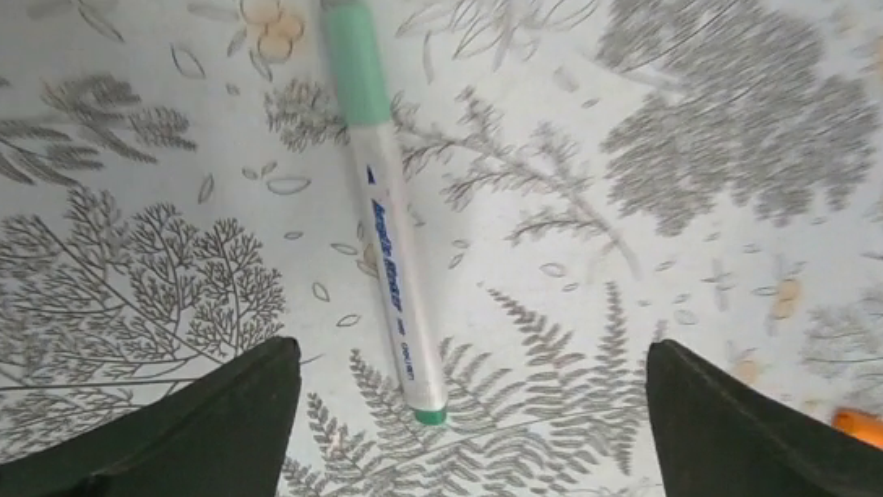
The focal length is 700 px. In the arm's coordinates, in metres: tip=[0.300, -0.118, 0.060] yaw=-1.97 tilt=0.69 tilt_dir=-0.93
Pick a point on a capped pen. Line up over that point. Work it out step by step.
Capped pen: at (387, 216)
Where the gripper would land: (397, 278)
Gap right in the image ~ -0.003 m
Gap up in the image ~ 0.018 m
Image right, in the arm's axes = (cos(yaw), sin(yaw)) = (cos(-1.97), sin(-1.97)) = (-0.389, -0.921)
Image up, in the arm's axes = (-sin(yaw), cos(yaw)) = (0.921, -0.389)
Move = gap right * image right + gap up * image up = -0.003 * (-0.389, -0.921) + 0.018 * (0.921, -0.389) = (0.018, -0.004) m
Target = tip + move = (0.300, -0.118) + (0.018, -0.004) = (0.318, -0.122) m
Distance to move = sqrt(0.018**2 + (-0.004)**2) = 0.018 m
Lined up already (within 0.02 m)? 0.018 < 0.02, so yes
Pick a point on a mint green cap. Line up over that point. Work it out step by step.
Mint green cap: at (356, 54)
Where the gripper would land: (397, 278)
Gap right in the image ~ -0.010 m
Gap up in the image ~ 0.061 m
Image right, in the arm's axes = (cos(yaw), sin(yaw)) = (cos(-1.97), sin(-1.97)) = (-0.389, -0.921)
Image up, in the arm's axes = (-sin(yaw), cos(yaw)) = (0.921, -0.389)
Move = gap right * image right + gap up * image up = -0.010 * (-0.389, -0.921) + 0.061 * (0.921, -0.389) = (0.060, -0.015) m
Target = tip + move = (0.300, -0.118) + (0.060, -0.015) = (0.360, -0.133) m
Distance to move = sqrt(0.060**2 + (-0.015)**2) = 0.062 m
Lined up already (within 0.02 m)? 0.062 >= 0.02, so no
